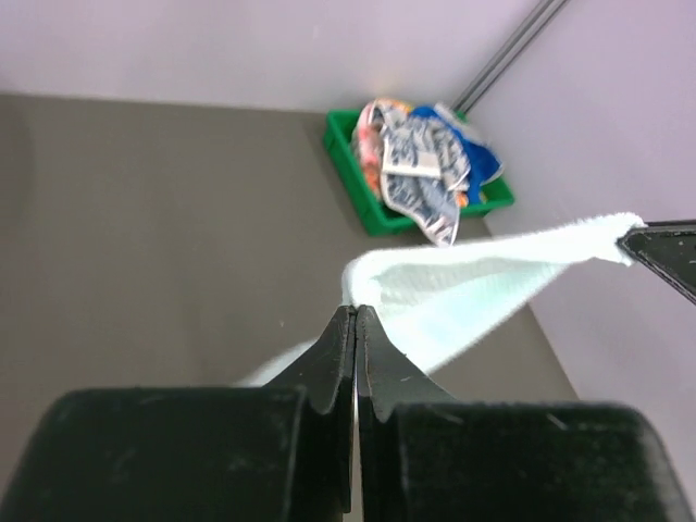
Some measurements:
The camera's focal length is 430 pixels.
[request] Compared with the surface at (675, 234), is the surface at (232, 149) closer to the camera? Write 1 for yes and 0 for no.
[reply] 0
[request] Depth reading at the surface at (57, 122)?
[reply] Around 22.8 inches.
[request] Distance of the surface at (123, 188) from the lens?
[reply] Around 22.8 inches.
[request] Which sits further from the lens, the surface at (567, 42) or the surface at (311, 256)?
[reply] The surface at (567, 42).
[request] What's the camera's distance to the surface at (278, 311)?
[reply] Around 23.6 inches.
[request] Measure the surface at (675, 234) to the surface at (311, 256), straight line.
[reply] Around 19.7 inches.
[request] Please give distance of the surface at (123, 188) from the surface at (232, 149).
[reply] Around 7.3 inches.
